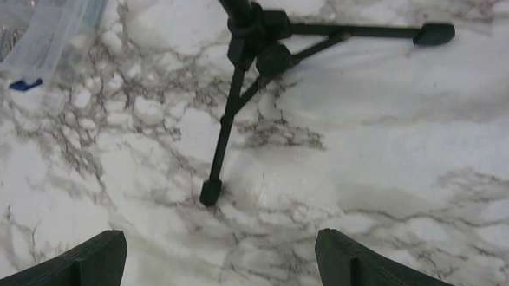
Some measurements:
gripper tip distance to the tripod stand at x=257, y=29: 13 cm
